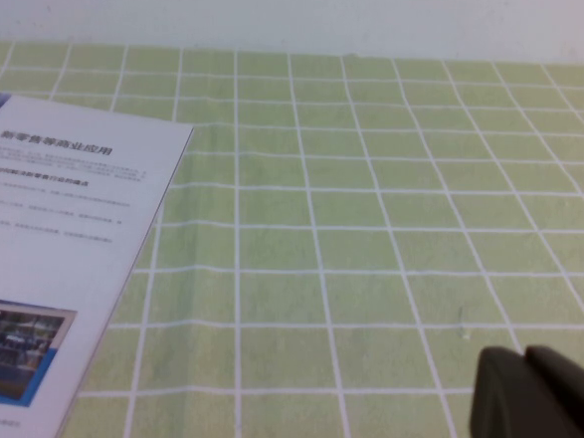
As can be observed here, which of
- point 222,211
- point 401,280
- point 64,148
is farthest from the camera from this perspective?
point 64,148

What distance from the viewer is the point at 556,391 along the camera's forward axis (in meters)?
0.092

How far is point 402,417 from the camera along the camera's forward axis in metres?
0.277

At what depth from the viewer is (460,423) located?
0.912 feet

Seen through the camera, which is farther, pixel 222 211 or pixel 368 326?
pixel 222 211

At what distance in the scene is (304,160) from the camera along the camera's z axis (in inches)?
16.94

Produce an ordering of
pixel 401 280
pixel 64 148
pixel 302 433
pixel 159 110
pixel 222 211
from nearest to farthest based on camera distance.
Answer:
pixel 302 433
pixel 401 280
pixel 222 211
pixel 64 148
pixel 159 110

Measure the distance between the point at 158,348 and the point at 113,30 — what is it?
1.144 feet

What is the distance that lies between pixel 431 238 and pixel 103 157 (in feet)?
0.739

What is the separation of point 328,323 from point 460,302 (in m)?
0.078

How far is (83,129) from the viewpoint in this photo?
43.2cm

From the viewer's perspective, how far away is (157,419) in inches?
10.38

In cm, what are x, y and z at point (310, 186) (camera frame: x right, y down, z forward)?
(1.3, -2.2, 40.8)

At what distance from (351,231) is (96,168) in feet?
0.574

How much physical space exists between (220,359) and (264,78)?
0.298 meters

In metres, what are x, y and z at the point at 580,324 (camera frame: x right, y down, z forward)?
(0.159, 0.058, 0.335)

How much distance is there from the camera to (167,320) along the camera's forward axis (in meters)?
0.308

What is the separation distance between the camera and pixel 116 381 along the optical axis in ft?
0.907

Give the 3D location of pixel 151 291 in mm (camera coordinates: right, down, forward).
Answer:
(-76, 39, 322)

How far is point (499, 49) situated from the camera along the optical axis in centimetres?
57.9

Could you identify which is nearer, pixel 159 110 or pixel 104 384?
pixel 104 384

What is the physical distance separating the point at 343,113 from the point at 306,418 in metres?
0.279

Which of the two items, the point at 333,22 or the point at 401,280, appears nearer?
the point at 401,280
